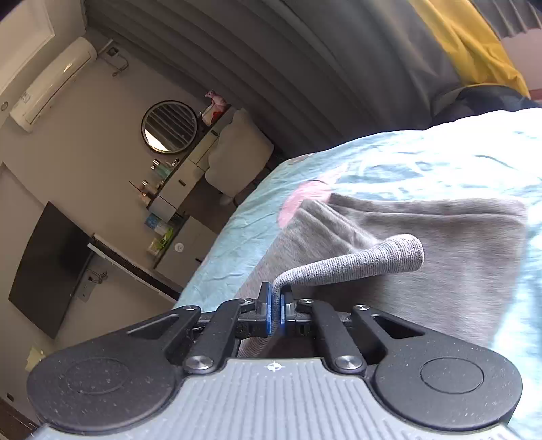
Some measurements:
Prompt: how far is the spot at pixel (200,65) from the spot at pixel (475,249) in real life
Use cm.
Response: roughly 167.7 cm

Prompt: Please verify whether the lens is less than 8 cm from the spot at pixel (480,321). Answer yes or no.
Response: no

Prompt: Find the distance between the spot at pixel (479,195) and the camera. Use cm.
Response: It's 15.3 cm away.

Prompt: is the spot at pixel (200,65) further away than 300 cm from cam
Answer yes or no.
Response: no

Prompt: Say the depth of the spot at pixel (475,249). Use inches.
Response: The spot at pixel (475,249) sits about 5.1 in away.

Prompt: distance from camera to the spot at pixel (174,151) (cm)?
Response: The spot at pixel (174,151) sits about 167.9 cm away.

